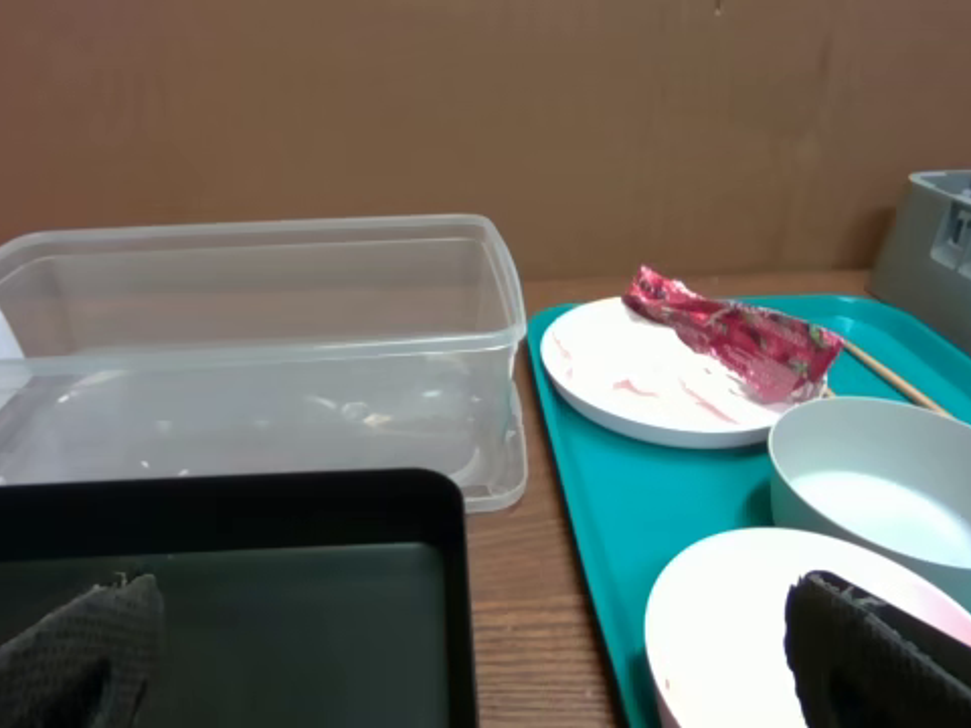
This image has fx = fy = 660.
With respect to the gripper tips, the lateral displacement of the teal tray at [658, 496] is 98 millimeters to the right.
Measured at the fingertips, my distance to the black tray at [306, 565] is 245 millimeters.
Projected onto the approach axis, the distance from the fingertips to the teal tray at [658, 496] comes to 219 millimeters.
Distance from the claw tips to the small red shiny wrapper is estimated at 365 millimeters.
